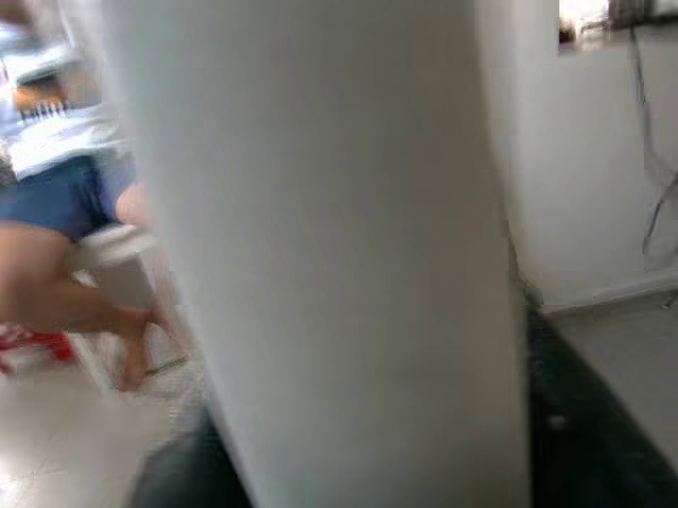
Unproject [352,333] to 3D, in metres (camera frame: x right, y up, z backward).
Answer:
(0.002, -0.012, -0.063)

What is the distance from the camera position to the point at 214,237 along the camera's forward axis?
0.061m

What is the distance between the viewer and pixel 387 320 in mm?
63

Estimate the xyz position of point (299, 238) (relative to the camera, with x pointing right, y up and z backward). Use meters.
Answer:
(-0.006, 0.002, -0.059)

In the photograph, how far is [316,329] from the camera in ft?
0.207

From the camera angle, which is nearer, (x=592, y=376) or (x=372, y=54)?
(x=372, y=54)

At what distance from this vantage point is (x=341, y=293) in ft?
0.201

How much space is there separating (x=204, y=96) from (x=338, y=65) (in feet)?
0.056

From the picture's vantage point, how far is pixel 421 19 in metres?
0.051

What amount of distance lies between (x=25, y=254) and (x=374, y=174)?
104.9 centimetres

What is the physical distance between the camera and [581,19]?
0.969 m

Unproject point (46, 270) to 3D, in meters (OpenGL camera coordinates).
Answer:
(-0.626, -0.041, -0.895)

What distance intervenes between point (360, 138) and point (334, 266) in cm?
1.8

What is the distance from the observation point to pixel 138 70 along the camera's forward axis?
55mm

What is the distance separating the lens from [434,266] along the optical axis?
0.201ft

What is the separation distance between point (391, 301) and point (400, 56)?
3.3cm

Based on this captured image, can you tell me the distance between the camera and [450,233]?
0.197ft
